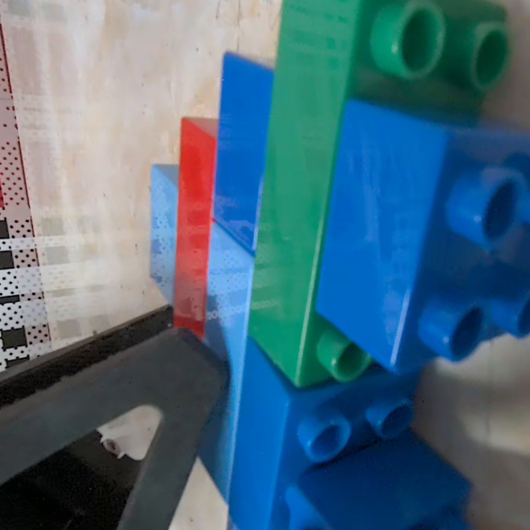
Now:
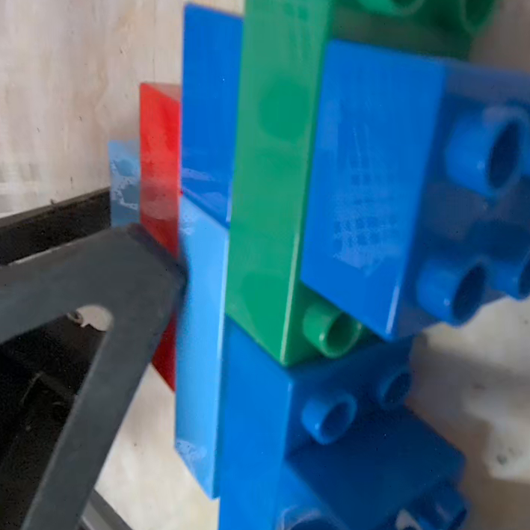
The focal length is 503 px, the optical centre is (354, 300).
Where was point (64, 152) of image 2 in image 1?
[130, 219]
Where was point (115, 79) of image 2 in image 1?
hidden
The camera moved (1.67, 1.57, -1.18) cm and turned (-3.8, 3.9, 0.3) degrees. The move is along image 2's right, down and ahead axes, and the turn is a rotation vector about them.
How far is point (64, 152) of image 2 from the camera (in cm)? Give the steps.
Same point in image 1: (130, 219)
Lens distortion: small, but non-square pixels can throw off triangulation
Depth ≈ 26.1 cm
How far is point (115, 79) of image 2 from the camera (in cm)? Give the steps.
Same point in image 1: hidden, so can't triangulate
Depth ≈ 19.7 cm
